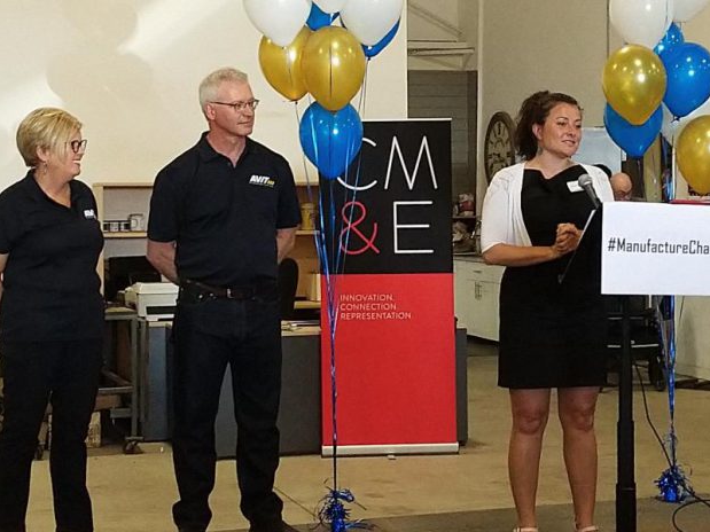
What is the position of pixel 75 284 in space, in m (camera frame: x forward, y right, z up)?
(3.86, -0.85, -0.06)

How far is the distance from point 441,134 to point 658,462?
5.97ft

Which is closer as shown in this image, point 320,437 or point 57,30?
point 320,437

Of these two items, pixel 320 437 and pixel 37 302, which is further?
pixel 320 437

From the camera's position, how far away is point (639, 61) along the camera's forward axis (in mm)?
4387

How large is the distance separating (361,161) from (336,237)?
38 cm

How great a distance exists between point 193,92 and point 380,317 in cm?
235

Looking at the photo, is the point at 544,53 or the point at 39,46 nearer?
the point at 39,46

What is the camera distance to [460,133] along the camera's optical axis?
501 inches

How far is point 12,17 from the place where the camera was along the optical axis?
7.36m

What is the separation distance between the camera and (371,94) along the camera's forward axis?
25.0 feet

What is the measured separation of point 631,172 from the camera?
29.9ft

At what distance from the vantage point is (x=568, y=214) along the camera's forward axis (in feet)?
13.0

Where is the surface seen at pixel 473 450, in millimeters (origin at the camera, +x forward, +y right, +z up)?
(6201, 580, -904)

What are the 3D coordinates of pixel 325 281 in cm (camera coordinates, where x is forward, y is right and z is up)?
(550, -13, -7)

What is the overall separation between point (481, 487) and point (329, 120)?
178 cm

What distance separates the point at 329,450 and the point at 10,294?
8.07 feet

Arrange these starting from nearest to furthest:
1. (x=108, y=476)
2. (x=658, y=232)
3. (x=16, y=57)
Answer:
(x=658, y=232), (x=108, y=476), (x=16, y=57)

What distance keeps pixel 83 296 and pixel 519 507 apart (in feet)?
5.10

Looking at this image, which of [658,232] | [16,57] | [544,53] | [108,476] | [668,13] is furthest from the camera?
[544,53]

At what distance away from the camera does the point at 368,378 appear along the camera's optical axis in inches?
234

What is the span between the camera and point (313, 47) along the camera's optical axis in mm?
4352

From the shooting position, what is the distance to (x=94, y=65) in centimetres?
742
